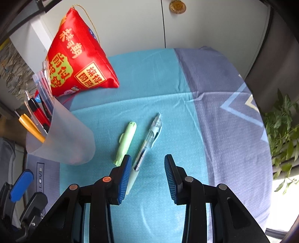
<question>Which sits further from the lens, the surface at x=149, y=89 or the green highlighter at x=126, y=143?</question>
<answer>the surface at x=149, y=89</answer>
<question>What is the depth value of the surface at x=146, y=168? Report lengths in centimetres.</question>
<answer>about 14.8 centimetres</answer>
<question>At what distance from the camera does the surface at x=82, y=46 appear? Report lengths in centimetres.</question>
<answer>about 13.6 centimetres</answer>
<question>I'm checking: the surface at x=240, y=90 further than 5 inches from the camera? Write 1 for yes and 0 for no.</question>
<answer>1</answer>
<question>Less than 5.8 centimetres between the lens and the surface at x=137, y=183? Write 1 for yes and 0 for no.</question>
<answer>0</answer>
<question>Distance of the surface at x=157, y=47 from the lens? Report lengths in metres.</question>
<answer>about 0.431 metres</answer>
